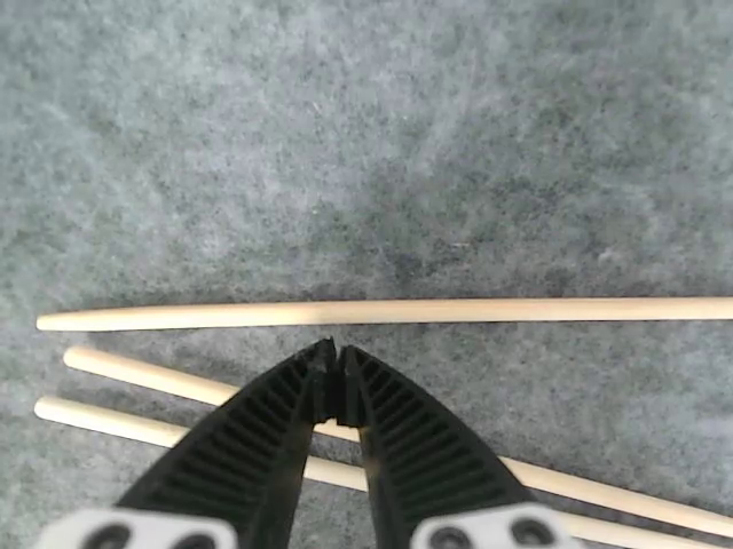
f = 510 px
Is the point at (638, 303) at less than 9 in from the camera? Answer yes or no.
yes
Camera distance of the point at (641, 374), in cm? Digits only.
13.5
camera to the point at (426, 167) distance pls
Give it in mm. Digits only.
124
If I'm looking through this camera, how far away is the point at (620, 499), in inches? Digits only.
5.5
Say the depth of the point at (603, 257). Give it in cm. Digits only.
12.9
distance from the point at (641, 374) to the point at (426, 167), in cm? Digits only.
7.8
